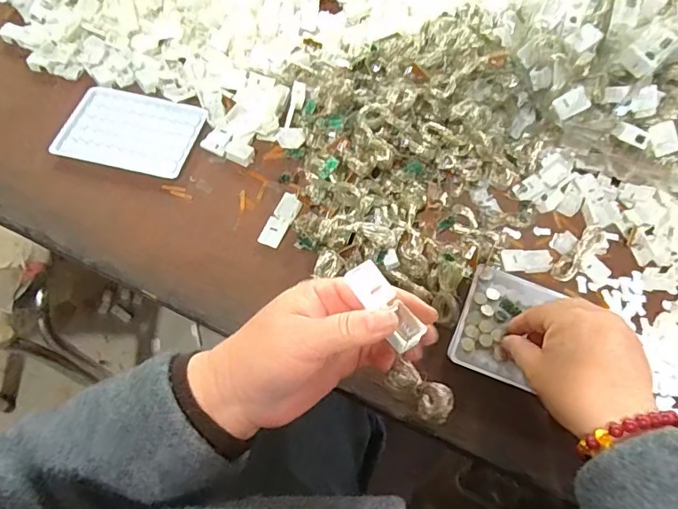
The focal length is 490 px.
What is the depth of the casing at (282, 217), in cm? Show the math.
Edges: (296, 194), (265, 245)
Real size ≈ 5.5 cm
Size in pixels = √((296 − 265)² + (245 − 194)²) = 60 px
Depth = focal length × real size / size in pixels = 490 × 5.5 / 60 = 44.9 cm
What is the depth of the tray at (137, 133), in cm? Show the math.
Edges: (68, 118), (194, 146)
Real size ≈ 13.1 cm
Size in pixels = √((194 − 68)² + (146 − 118)²) = 129 px
Depth = focal length × real size / size in pixels = 490 × 13.1 / 129 = 49.8 cm
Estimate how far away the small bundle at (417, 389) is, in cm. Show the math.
Edges: (386, 372), (450, 413)
Real size ≈ 4.9 cm
Size in pixels = √((450 − 386)² + (413 − 372)²) = 76 px
Depth = focal length × real size / size in pixels = 490 × 4.9 / 76 = 31.6 cm
